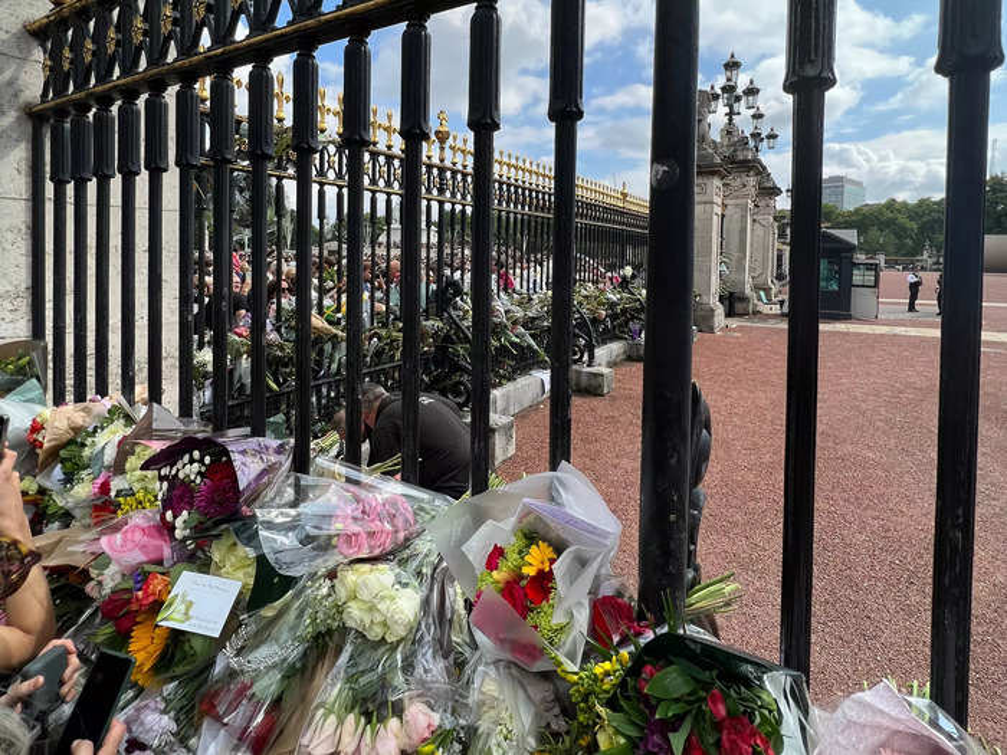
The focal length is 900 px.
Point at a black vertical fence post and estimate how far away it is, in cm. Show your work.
Position in the image: (410, 230)
Edge pixels: (410, 481), (419, 19)
Size in pixels = sqrt((419 - 410)^2 + (481 - 19)^2) = 462 px
Actual size: about 142.0 cm
Depth = focal length * actual size / size in pixels = 900 * 142.0 / 462 = 276.6 cm
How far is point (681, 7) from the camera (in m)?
2.325
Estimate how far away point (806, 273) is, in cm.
225.9
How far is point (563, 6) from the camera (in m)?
2.496
